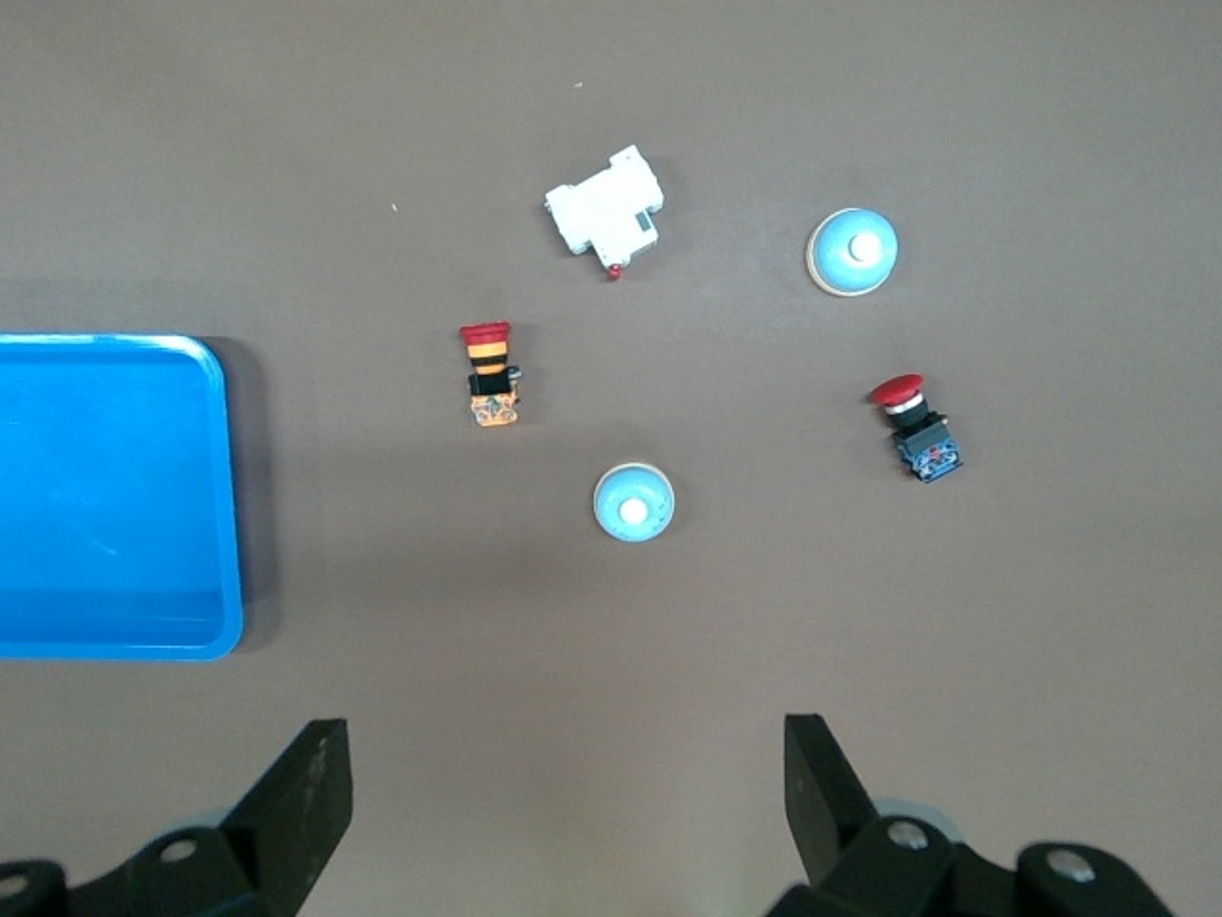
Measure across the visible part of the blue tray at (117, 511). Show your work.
True span ≈ 26.2 cm
Opposite edges: (121, 335), (121, 658)
Span in the image = 658 - 335 = 323 px
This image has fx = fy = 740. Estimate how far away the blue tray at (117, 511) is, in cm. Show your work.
Distance = focal length * true span / span in the image = 740 * 26.2 / 323 = 60.0 cm
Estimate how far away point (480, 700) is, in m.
0.63
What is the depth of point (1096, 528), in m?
0.59
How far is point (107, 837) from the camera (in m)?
0.66
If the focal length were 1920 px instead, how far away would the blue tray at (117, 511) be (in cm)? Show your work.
Distance = focal length * true span / span in the image = 1920 * 26.2 / 323 = 155.7 cm
